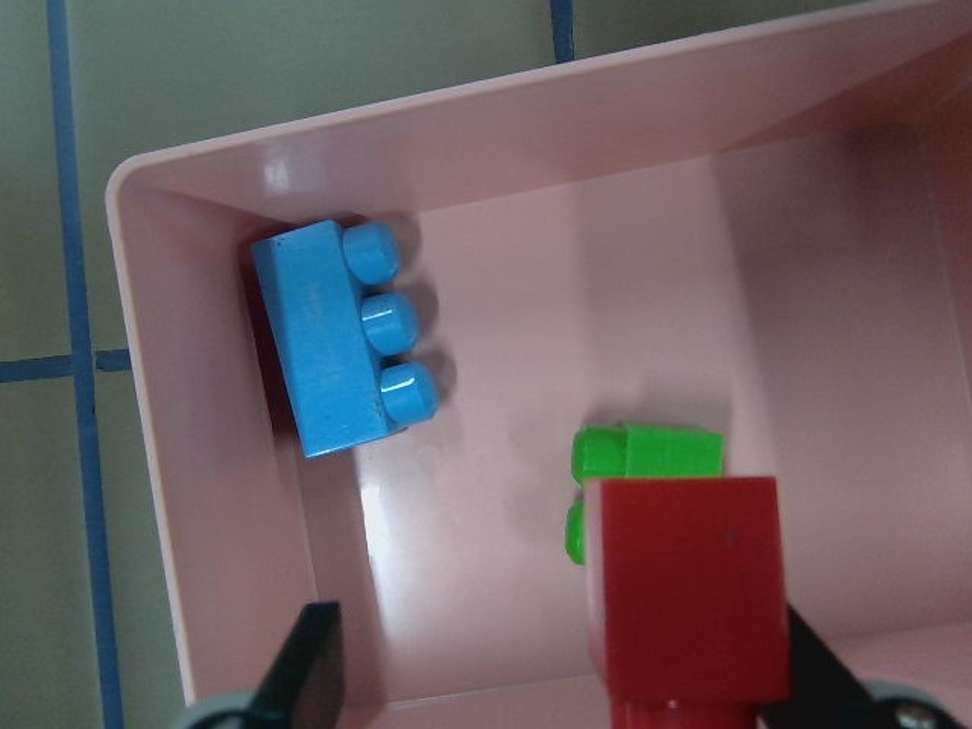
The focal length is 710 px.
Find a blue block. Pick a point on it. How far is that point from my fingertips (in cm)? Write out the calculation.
Where the fingertips would meet: at (541, 618), depth: about 16.0 cm
Blue block: at (339, 330), depth: about 29.7 cm
Forward = object depth - fingertip depth = 29.7 - 16.0 = 13.7 cm
Right of the fingertips: about -7.5 cm
Down from the fingertips: about -7.2 cm
Total distance = sqrt(forward^2 + right^2 + down^2) = sqrt(13.7^2 + (-7.5)^2 + (-7.2)^2) = 17.2 cm
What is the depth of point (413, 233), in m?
0.328
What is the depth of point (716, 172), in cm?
31.5
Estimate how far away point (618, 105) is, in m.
0.247
